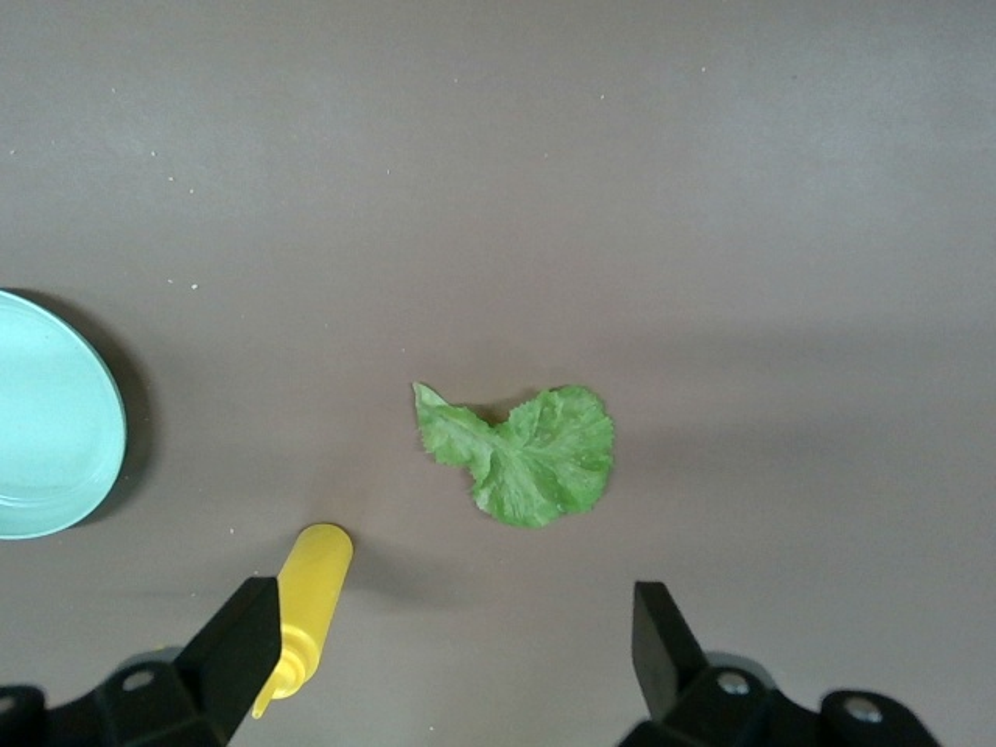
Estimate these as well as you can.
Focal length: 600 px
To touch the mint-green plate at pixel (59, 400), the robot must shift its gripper 12.9 in to the left, 0.2 in up and 12.0 in forward.
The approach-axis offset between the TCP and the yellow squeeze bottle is 10.2 in.
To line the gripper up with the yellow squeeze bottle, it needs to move 4.8 in to the left.
